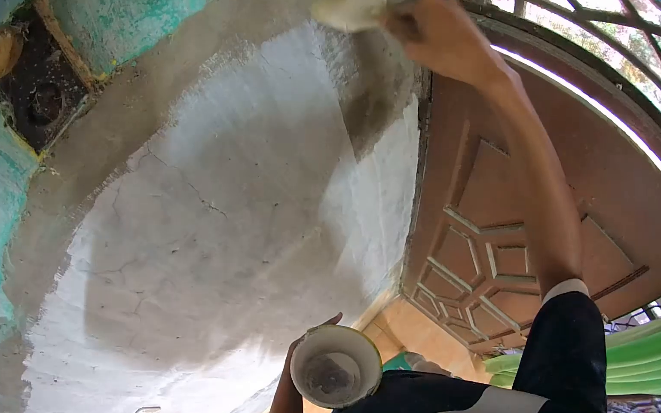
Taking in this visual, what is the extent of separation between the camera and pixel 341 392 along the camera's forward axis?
0.515m

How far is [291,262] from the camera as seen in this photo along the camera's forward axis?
567 millimetres

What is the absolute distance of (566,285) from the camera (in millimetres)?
198

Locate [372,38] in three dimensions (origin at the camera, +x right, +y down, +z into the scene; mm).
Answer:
(70, -282, 372)

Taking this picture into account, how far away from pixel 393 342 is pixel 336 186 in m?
1.629

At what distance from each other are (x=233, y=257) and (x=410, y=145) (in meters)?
0.533

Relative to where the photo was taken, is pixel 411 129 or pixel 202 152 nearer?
pixel 202 152

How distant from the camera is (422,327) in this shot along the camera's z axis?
1.819 m

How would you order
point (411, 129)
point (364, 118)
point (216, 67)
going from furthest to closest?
point (411, 129), point (364, 118), point (216, 67)

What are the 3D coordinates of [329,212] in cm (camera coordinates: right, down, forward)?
(-0.2, 1.4, 57.1)

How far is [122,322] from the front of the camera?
276 millimetres

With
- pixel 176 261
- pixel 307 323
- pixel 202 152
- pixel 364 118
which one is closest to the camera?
pixel 202 152

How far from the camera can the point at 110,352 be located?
0.865 feet

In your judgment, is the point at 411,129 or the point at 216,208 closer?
the point at 216,208

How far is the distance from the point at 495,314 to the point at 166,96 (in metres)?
1.427

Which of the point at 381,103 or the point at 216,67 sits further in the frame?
the point at 381,103

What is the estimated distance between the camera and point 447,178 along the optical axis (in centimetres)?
71.9

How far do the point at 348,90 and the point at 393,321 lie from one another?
1.857 meters

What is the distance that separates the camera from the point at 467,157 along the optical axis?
2.007 ft

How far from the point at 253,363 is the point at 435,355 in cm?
156.9

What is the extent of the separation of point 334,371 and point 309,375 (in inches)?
2.47

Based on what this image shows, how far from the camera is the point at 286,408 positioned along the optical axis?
15.84 inches

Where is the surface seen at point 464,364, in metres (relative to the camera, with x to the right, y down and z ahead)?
(1.049, 1.180, 1.569)
